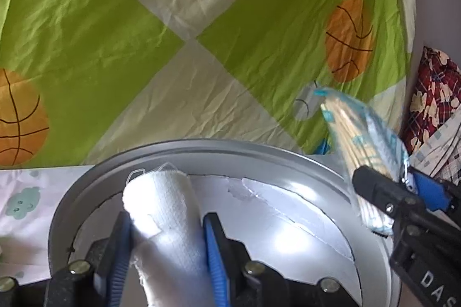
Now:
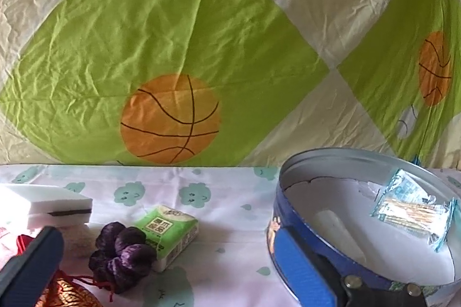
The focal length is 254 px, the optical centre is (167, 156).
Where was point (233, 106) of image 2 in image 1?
[58, 98]
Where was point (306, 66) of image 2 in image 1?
[149, 39]
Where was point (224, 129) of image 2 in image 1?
[55, 125]
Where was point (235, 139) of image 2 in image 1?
[71, 134]
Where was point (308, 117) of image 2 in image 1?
[161, 102]
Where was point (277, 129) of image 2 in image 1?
[122, 119]
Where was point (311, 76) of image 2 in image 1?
[158, 51]
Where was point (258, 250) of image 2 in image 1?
hidden
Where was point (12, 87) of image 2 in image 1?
out of view
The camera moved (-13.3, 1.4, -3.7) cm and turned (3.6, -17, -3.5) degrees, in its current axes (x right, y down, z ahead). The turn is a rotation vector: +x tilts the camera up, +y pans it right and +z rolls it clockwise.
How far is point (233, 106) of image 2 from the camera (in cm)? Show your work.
Match in image 1: (58, 98)
Lens distortion: too large to triangulate
Depth ≈ 34.9 cm
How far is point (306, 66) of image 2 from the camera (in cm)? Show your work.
Match in image 1: (149, 39)
Lens distortion: too large to triangulate
Depth ≈ 30.9 cm
